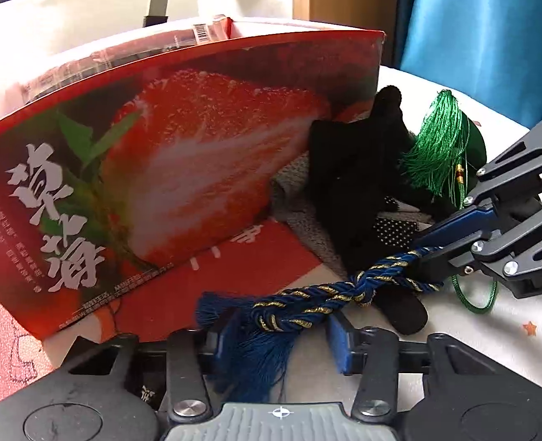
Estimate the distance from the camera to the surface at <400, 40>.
roughly 722 mm
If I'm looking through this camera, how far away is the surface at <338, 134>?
roughly 204 mm
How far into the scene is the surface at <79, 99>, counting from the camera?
roughly 109 mm
